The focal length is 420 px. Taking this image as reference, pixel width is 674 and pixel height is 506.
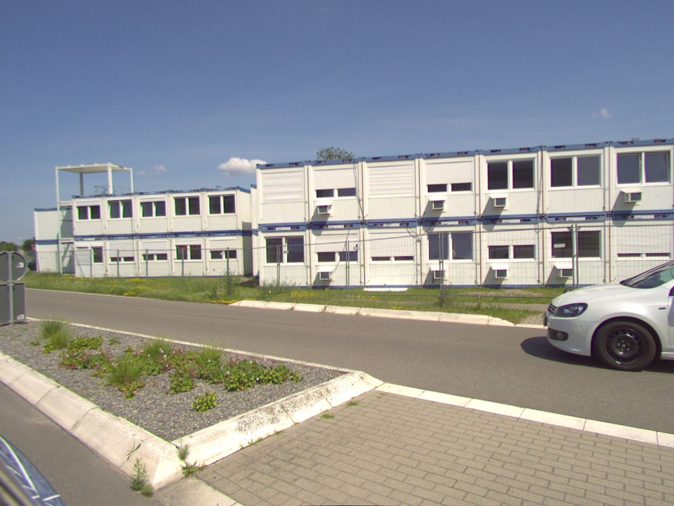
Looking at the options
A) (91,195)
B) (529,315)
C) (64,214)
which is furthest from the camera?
(64,214)

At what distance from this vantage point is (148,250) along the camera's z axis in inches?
1110

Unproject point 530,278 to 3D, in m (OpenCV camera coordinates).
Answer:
(7.87, 1.02, 16.84)

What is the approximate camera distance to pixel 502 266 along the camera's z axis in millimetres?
16782

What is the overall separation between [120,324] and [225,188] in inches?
727

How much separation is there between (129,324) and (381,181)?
461 inches

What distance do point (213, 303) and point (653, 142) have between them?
1700cm

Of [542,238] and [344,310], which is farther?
[542,238]

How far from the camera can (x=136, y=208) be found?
1112 inches

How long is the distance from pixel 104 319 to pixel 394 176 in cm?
1207

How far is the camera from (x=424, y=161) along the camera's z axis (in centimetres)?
1758

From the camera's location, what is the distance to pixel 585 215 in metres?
16.3

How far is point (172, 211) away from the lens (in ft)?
91.0

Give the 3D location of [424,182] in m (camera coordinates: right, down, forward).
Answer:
(3.73, -2.90, 17.63)

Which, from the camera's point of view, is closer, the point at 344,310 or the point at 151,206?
the point at 344,310

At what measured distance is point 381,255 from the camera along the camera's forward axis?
18111mm

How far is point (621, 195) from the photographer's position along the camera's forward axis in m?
16.0

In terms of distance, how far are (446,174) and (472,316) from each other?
1017 cm

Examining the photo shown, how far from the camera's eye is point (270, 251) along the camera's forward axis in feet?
67.2

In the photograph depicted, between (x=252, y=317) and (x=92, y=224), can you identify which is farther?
(x=92, y=224)

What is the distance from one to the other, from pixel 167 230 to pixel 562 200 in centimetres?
2305

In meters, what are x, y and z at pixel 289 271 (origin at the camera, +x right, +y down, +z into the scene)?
(-2.11, 0.81, 19.04)

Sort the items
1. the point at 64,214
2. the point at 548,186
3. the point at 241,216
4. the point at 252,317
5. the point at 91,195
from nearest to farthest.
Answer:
the point at 252,317 → the point at 548,186 → the point at 241,216 → the point at 91,195 → the point at 64,214
